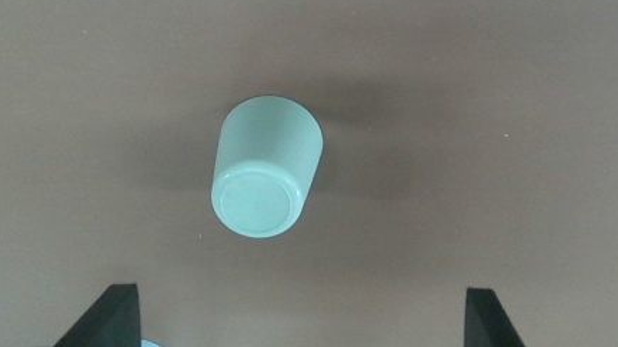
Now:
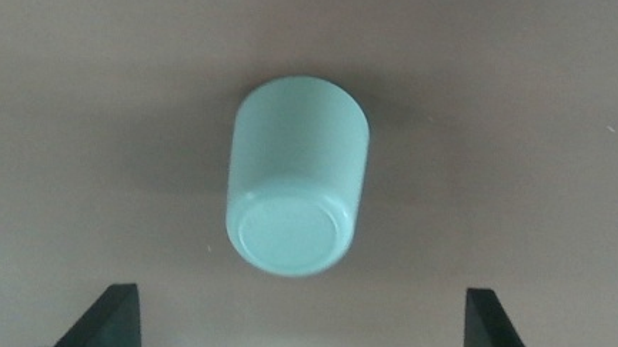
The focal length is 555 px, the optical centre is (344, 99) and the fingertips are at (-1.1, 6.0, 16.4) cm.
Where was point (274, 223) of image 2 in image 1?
[245, 195]
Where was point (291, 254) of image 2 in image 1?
[258, 220]
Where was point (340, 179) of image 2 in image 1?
[295, 166]
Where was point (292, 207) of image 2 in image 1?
[258, 183]
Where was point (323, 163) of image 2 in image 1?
[282, 153]
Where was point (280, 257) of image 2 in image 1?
[250, 223]
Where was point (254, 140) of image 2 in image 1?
[234, 139]
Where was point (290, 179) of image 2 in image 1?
[258, 163]
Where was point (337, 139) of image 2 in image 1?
[295, 137]
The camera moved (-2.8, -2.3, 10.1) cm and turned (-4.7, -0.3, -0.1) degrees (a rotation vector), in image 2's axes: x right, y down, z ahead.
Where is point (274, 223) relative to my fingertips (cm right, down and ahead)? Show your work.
In image 1: (245, 195)
Lens distortion: small
Without the rotation = (245, 195) rotated by (4.7, 0.3, 0.1) degrees = (249, 148)
Parallax in y = 148 - 223 = -75 px
Pixels from centre = 148 - 99 = 49 px
Depth = (focal length * move down - pixels from centre * move ahead) / parallax = (555 * (-2.3) - 49 * 10.1) / (-75) = (-1276.5 - 494.9) / (-75) = -1771.4 / (-75) = 23.6 cm
Right of the camera = (x - centre x) * depth / focal length = (274 - 344) * 23.6 / 555 = -3.0 cm
Down from the camera = (y - centre y) * depth / focal length = (223 - 99) * 23.6 / 555 = 5.3 cm
Offset = (right, down, depth) - fingertips = (-3.0, 5.3, 23.6) - (-1.1, 6.0, 16.4) = (-1.9, -0.7, 7.2) cm
Between the fingers? no
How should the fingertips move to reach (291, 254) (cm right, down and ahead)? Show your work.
In image 1: (258, 220)
Lens distortion: small
Without the rotation = (258, 220) rotated by (4.7, 0.3, 0.1) degrees = (262, 173)
Parallax in y = 173 - 254 = -81 px
Pixels from centre = 173 - 99 = 74 px
Depth = (focal length * move down - pixels from centre * move ahead) / parallax = (555 * (-2.3) - 74 * 10.1) / (-81) = (-1276.5 - 747.4) / (-81) = -2023.9 / (-81) = 25.0 cm
Right of the camera = (x - centre x) * depth / focal length = (291 - 344) * 25.0 / 555 = -2.4 cm
Down from the camera = (y - centre y) * depth / focal length = (254 - 99) * 25.0 / 555 = 7.0 cm
Offset = (right, down, depth) - fingertips = (-2.4, 7.0, 25.0) - (-1.1, 6.0, 16.4) = (-1.3, 1.0, 8.6) cm
Between the fingers? no
